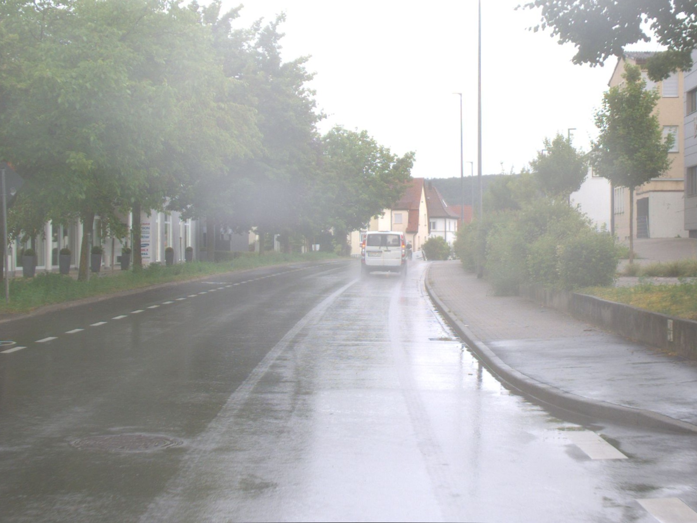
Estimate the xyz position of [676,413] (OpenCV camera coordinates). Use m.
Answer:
(2.63, 1.21, 11.99)

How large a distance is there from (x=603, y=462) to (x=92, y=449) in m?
3.65

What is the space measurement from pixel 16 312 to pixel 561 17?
41.7 feet

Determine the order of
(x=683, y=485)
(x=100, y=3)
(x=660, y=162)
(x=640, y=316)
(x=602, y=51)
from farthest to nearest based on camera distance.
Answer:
(x=660, y=162)
(x=100, y=3)
(x=640, y=316)
(x=602, y=51)
(x=683, y=485)

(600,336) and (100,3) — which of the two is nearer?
(600,336)

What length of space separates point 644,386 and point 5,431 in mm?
6146

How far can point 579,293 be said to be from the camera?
2653cm

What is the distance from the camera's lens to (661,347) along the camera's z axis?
1848cm

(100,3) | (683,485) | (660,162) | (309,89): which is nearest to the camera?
(683,485)

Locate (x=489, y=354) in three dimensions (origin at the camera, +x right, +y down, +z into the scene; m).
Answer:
(1.83, 1.21, 19.38)

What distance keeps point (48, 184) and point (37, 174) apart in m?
0.36

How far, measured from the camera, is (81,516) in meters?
8.29

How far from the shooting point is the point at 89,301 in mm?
30886

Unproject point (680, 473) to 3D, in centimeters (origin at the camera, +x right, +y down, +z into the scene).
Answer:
(215, 137, 968)

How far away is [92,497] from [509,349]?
1096cm

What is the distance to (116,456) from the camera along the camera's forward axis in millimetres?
10268

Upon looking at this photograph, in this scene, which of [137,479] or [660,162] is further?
[660,162]

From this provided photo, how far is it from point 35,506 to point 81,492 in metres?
0.51

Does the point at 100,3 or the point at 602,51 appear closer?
the point at 602,51

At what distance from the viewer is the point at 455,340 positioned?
22780 millimetres

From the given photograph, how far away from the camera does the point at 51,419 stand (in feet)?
40.1

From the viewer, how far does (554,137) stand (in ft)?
195

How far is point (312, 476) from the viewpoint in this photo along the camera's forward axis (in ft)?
31.7
